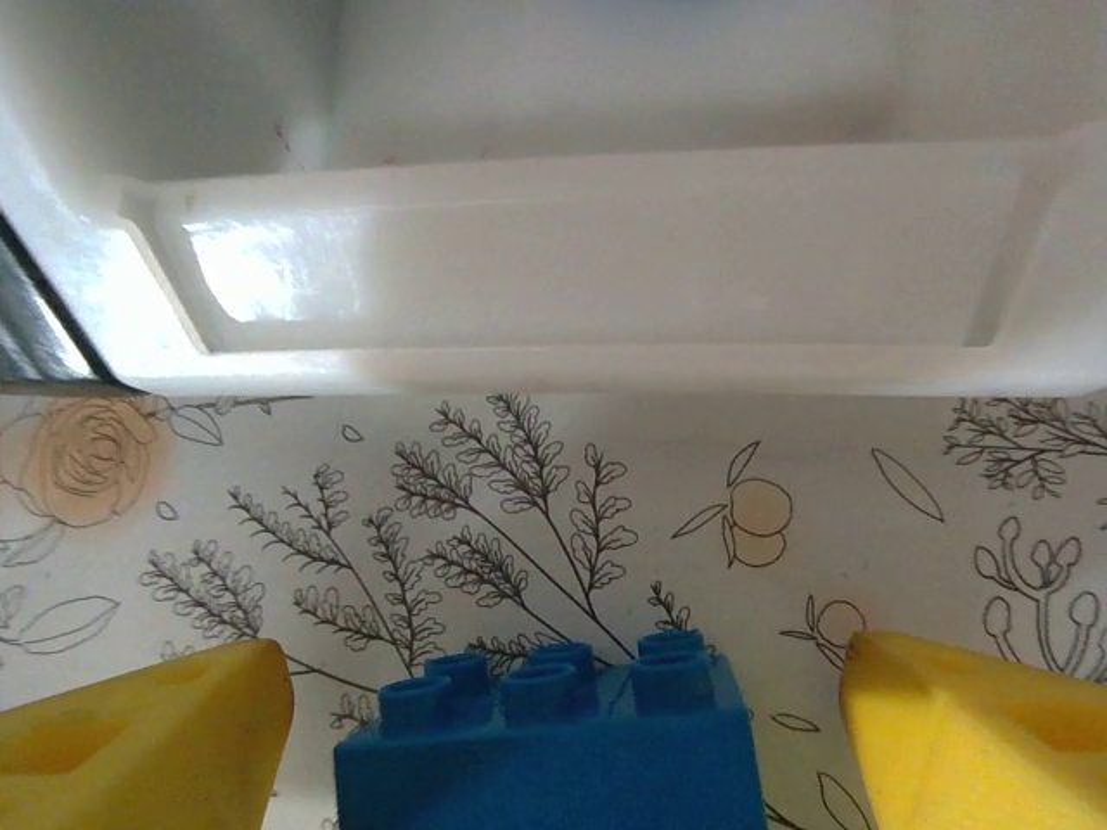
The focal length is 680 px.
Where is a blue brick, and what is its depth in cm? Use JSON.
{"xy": [545, 744], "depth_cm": 7.4}
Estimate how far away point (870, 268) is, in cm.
6.9
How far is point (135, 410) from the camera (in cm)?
12.5
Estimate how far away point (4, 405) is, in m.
0.130
